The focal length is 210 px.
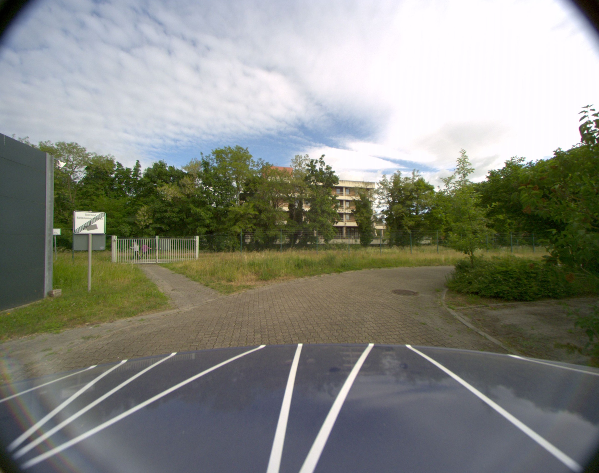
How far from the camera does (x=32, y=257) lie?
5.04 metres

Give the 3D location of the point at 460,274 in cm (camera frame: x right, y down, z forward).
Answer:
(498, 111, 656)

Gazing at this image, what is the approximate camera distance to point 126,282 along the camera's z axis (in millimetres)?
7792

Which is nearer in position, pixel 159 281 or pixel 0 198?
pixel 0 198

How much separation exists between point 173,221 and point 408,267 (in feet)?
79.5

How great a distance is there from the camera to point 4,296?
452cm

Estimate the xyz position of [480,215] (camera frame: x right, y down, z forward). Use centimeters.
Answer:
(509, -67, 596)

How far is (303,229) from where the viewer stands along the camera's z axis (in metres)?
24.7

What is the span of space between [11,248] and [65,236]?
2.88ft

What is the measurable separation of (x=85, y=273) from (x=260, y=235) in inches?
712

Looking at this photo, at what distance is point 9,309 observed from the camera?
4.59 metres

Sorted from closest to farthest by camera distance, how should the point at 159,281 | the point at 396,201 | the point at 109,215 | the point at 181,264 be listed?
the point at 159,281, the point at 181,264, the point at 109,215, the point at 396,201

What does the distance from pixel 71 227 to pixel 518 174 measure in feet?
50.2

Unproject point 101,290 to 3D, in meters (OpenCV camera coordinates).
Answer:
(-6.21, 1.61, 6.55)

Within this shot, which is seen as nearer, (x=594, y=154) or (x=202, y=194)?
(x=594, y=154)

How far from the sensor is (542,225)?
106 inches

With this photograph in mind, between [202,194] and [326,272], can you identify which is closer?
[326,272]

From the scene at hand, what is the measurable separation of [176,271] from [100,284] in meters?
4.54

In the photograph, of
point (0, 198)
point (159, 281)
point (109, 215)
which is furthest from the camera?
point (109, 215)

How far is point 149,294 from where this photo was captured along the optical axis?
6.46 meters

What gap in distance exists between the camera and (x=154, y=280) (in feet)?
30.3

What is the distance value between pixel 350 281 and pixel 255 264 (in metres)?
4.47

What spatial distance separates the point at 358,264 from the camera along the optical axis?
12.4 meters
